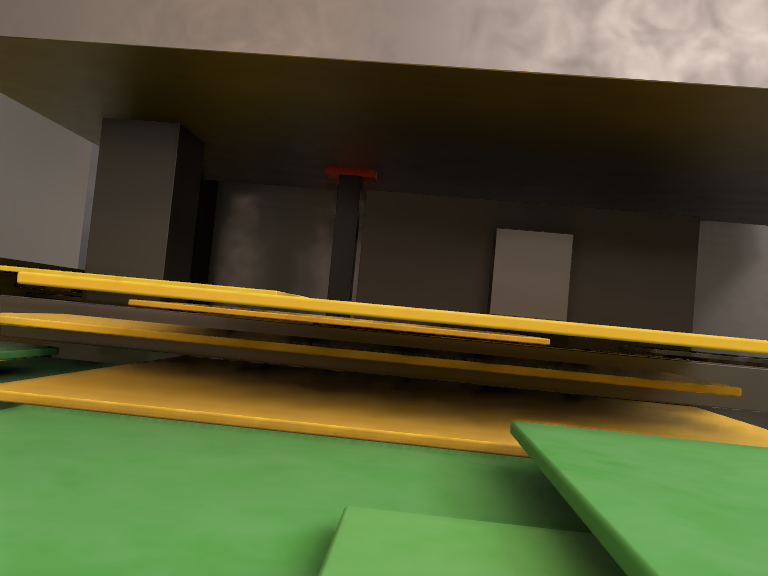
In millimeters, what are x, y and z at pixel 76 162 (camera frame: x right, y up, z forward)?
(-1263, 515, 2491)

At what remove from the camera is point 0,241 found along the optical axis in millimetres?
2087

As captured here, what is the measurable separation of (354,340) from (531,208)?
57.8 centimetres

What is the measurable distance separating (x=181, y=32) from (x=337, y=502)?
723 millimetres

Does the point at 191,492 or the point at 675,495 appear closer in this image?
the point at 675,495

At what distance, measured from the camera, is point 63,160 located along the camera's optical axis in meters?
2.402

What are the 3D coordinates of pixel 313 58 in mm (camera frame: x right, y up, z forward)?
(-91, 295, 781)

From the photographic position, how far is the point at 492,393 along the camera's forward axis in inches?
26.32

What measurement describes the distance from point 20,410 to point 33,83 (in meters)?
0.796

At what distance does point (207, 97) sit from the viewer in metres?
0.969

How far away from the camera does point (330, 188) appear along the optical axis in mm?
1593

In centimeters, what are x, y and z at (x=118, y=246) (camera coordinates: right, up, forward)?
(-49.1, 7.7, 112.1)

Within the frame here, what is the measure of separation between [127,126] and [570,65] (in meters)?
0.804

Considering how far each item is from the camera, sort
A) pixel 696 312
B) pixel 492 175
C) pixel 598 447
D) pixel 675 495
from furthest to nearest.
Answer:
1. pixel 696 312
2. pixel 492 175
3. pixel 598 447
4. pixel 675 495

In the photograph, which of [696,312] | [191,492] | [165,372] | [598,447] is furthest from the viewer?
[696,312]

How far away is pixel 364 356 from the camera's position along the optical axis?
1.820ft

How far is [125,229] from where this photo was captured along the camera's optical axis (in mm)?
1122

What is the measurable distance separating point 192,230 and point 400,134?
0.475 metres

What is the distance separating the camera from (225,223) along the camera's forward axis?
1778mm

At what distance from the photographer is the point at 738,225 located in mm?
1696

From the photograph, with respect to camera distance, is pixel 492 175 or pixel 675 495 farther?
pixel 492 175

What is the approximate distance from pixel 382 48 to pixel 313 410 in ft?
1.703
